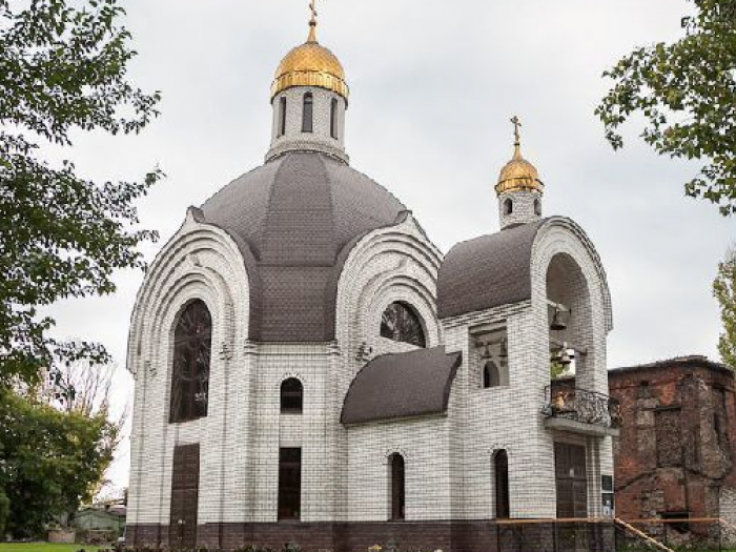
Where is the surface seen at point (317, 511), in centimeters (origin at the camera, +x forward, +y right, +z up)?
(1873, -111, -512)

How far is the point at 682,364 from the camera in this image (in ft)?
83.5

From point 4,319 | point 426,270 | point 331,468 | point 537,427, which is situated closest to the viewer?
point 4,319

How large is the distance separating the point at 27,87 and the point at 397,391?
10.7 m

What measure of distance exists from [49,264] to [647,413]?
2100cm

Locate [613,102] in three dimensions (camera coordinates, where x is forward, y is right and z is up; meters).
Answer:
(11.53, 3.25, 2.30)

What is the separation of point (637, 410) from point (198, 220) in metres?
14.2

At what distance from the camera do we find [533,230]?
56.4ft

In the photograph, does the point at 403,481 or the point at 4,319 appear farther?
the point at 403,481

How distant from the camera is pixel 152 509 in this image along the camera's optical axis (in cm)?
2101

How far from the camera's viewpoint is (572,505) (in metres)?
17.1

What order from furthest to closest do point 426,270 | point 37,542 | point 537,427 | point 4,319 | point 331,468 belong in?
point 37,542
point 426,270
point 331,468
point 537,427
point 4,319

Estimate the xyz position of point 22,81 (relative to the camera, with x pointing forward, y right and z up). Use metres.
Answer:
(9.87, -3.97, 2.24)

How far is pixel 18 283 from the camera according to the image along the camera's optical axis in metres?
9.08

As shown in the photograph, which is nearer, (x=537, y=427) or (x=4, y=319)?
(x=4, y=319)

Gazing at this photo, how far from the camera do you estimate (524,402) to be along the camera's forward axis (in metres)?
16.4

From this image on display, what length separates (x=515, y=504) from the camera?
16.0m

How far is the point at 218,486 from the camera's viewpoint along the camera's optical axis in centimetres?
1943

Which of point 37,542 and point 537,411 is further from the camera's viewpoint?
point 37,542

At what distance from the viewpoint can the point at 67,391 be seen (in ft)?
33.8

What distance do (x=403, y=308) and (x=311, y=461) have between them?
5240mm

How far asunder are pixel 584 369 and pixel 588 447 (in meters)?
1.70

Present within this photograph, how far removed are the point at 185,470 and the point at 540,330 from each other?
938cm
